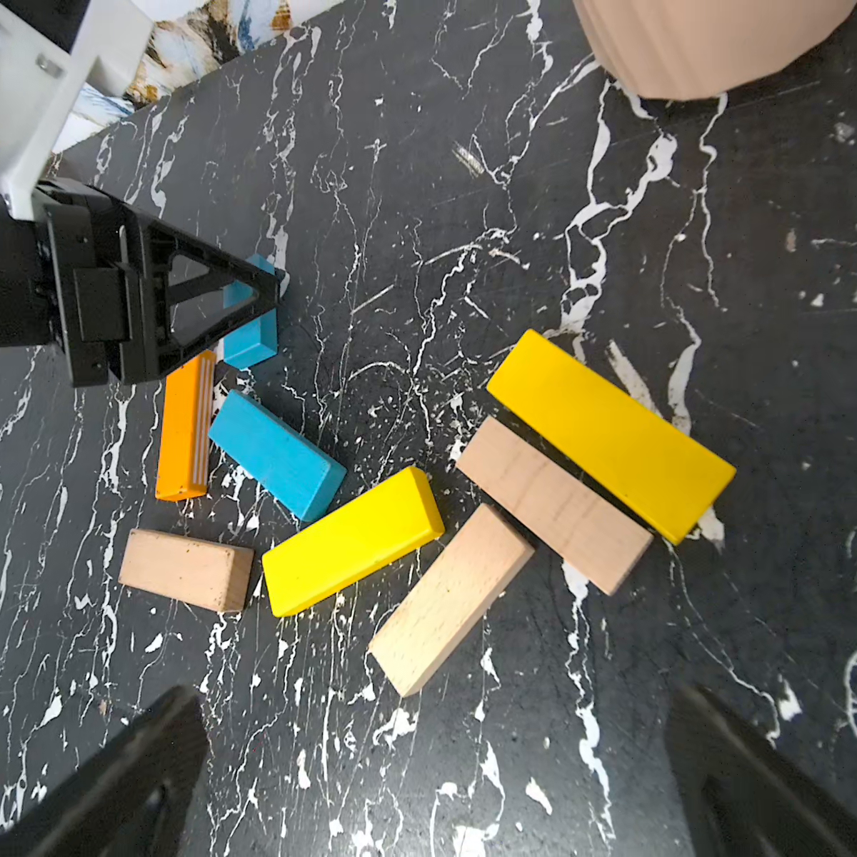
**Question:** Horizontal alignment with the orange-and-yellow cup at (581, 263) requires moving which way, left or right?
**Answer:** I can't see the orange-and-yellow cup here.

**Question:** At which pixel can you see a longer teal block, and how far away, in centimetres?
**Answer:** (276, 454), 25cm

**Question:** Locate an orange block with one point.
**Answer:** (186, 428)

